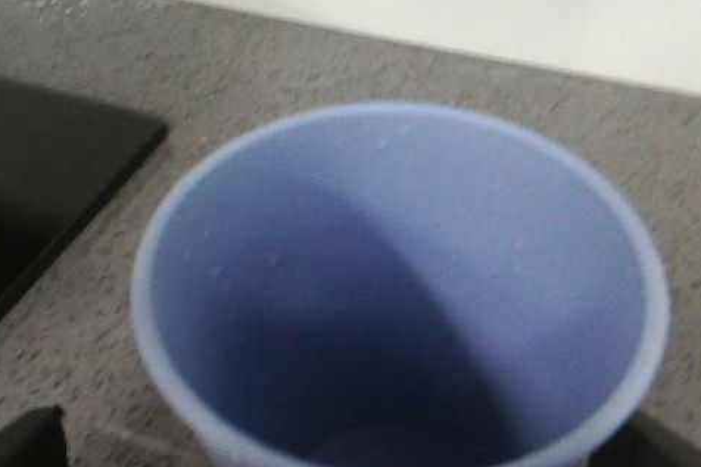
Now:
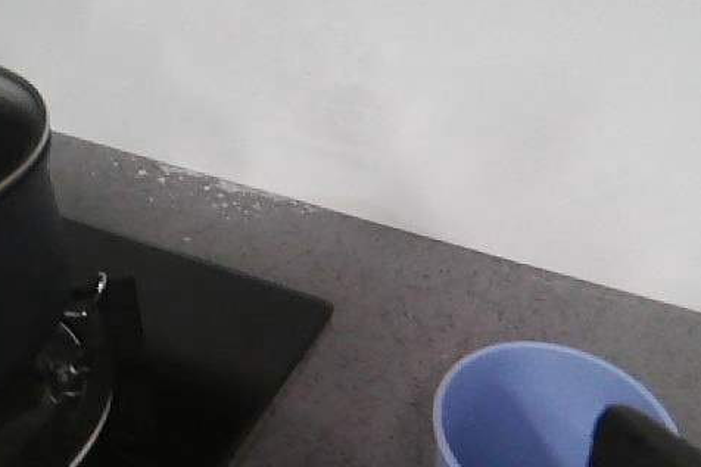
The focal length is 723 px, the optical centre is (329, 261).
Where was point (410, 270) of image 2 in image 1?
[291, 70]
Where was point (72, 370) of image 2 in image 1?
out of view
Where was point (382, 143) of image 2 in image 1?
out of view
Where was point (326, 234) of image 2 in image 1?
[178, 32]
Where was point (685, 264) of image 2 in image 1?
[680, 21]
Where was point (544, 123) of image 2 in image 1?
out of view
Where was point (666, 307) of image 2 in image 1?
[653, 91]
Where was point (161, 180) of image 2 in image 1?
out of view
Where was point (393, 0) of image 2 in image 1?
out of view
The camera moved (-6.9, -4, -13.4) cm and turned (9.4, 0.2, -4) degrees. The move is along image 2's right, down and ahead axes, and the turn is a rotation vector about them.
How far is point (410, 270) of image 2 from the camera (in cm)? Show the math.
Match in image 1: (291, 70)
Lens distortion: small
With the camera's turn undone = (291, 70) rotated by (-9.4, -0.2, 4) degrees = (299, 190)
Disparity in x = 299 - 410 = -111 px
Pixels from centre = 299 - 329 = -30 px
Depth = (focal length · move right - pixels from centre · move ahead) / disparity = (723 · (-6.9) - (-30) · (-13.4)) / (-111) = (-4988.7 - 402) / (-111) = -5390.7 / (-111) = 48.6 cm
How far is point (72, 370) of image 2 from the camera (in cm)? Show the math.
Match in image 1: out of view, so can't triangulate
Depth by eye ≈ 38.6 cm
